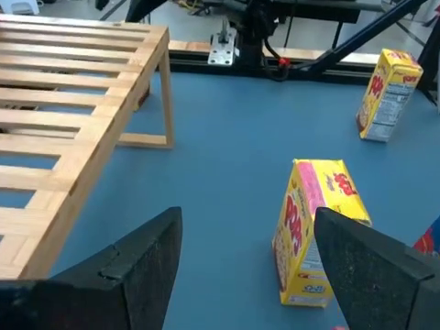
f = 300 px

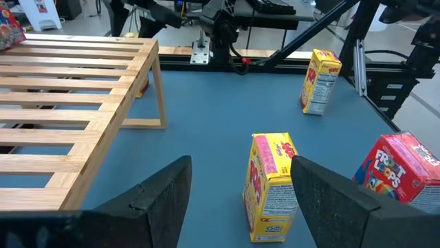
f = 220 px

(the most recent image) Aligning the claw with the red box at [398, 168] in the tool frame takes 0.182m right and 0.071m down.
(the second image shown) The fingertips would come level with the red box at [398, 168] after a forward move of 0.114m.
